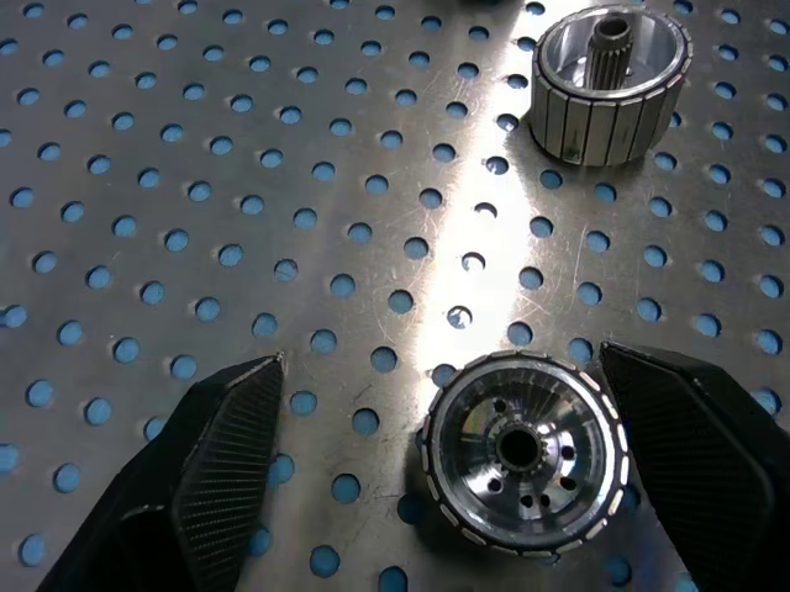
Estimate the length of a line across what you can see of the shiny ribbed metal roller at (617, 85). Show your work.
Real span: about 3.5 cm
Opposite edges: (534, 81), (681, 89)
Span in the image = sqrt((681 - 534)^2 + (89 - 81)^2) = 147 px
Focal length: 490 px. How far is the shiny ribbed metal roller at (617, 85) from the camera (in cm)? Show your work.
Distance from the camera = focal length * real span / span in the image = 490 * 3.5 / 147 = 11.7 cm
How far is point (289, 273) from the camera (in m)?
0.128
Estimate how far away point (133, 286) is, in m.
0.125
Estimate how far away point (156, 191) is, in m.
0.134
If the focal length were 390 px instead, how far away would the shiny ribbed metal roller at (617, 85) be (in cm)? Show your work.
Distance from the camera = focal length * real span / span in the image = 390 * 3.5 / 147 = 9.3 cm
